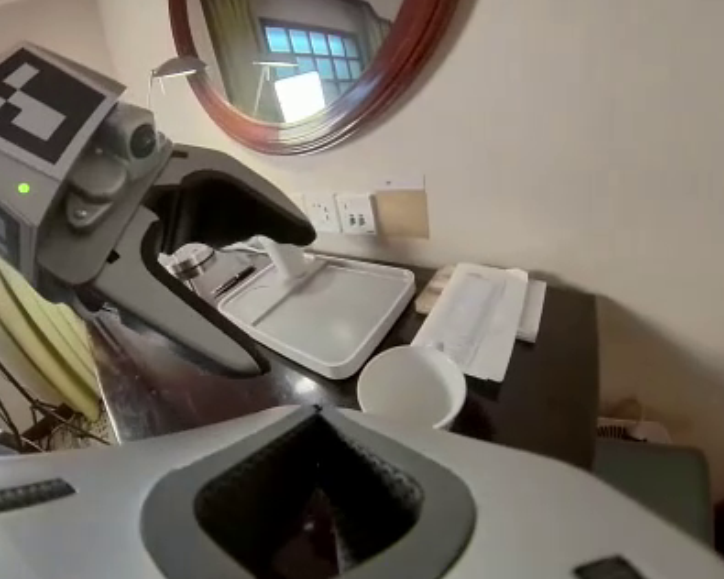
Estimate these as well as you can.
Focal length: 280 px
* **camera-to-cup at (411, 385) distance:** 24.8 centimeters
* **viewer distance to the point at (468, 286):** 41.8 centimeters
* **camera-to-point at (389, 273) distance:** 49.2 centimeters
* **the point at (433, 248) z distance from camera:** 50.7 centimeters
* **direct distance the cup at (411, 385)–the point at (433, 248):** 31.8 centimeters
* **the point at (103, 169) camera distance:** 8.8 centimeters
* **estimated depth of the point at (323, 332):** 40.9 centimeters
